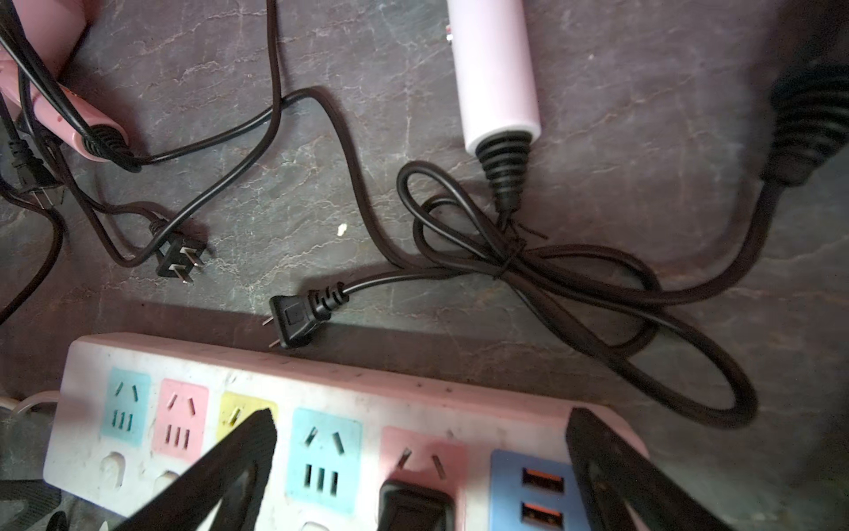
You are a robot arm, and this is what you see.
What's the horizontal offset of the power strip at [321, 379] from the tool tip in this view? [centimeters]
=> 4.4 centimeters to the left
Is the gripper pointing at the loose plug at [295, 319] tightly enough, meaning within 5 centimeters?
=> no
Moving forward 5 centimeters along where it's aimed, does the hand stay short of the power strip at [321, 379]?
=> no
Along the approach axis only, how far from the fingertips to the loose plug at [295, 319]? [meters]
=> 0.063 meters
